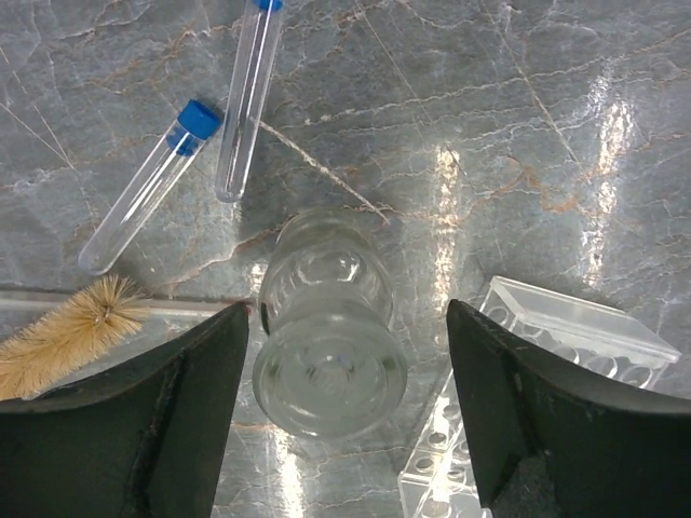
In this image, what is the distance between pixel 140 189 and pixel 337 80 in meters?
0.089

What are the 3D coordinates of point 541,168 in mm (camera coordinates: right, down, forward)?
(80, -39, 178)

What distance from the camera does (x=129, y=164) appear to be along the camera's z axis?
0.166 m

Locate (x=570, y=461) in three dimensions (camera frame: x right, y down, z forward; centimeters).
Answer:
(3.5, 3.2, 6.7)

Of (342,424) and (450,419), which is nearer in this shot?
(342,424)

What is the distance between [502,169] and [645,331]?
104 millimetres

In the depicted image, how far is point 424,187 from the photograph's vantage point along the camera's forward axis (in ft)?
0.584

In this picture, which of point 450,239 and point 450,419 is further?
point 450,419

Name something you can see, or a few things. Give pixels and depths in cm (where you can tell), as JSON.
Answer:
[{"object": "clear tube rack", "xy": [578, 318]}, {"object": "bristle brush", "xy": [65, 330], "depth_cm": 16.8}, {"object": "small clear glass bottle", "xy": [330, 345]}]

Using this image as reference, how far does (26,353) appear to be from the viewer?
17.1cm

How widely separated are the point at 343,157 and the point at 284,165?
0.024 meters

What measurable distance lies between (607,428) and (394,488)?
0.703 ft

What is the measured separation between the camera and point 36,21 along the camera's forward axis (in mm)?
147

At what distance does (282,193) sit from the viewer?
0.574ft

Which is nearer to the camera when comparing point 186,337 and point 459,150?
point 186,337

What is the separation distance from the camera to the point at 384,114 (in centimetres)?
16.6

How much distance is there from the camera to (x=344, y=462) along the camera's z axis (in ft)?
0.761

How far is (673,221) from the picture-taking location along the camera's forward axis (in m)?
0.191
